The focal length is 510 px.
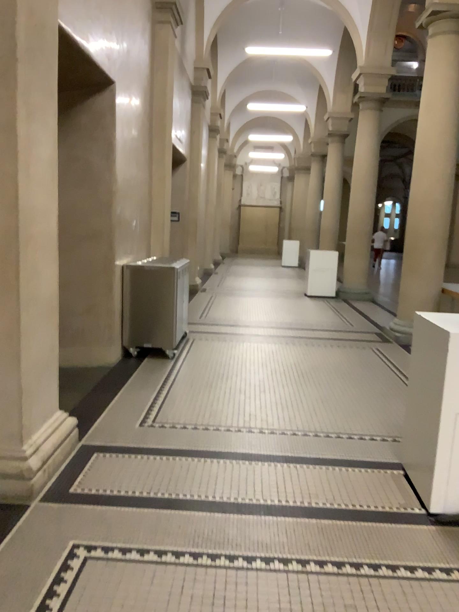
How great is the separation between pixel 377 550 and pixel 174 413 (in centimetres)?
197

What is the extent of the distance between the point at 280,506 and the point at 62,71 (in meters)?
3.62

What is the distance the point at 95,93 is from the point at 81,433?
3.10 metres

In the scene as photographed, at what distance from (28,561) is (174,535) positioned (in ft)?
2.11

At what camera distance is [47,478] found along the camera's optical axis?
9.32 ft

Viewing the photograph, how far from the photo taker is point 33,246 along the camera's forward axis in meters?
2.66

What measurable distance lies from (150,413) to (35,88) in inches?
94.1

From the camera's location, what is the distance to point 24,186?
2.57 meters

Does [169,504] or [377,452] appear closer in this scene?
[169,504]

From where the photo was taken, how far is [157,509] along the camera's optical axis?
104 inches

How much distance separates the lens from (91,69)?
427cm

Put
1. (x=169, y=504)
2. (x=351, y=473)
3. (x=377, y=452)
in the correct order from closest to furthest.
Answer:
(x=169, y=504) < (x=351, y=473) < (x=377, y=452)

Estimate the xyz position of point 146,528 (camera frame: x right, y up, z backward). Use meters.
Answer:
(-0.41, -1.08, -2.48)

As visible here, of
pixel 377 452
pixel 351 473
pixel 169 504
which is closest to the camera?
pixel 169 504

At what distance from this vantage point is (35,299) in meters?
2.73

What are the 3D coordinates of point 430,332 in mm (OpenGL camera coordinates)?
(1104, -155, -2834)

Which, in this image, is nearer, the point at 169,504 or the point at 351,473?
the point at 169,504

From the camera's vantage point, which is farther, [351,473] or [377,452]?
[377,452]

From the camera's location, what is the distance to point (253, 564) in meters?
2.26

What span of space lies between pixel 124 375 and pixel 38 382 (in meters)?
2.06

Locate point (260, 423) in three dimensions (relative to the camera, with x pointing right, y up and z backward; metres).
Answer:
(0.23, -0.89, -3.85)

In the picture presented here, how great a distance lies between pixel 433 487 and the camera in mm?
2672

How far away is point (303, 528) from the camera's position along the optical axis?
8.30ft
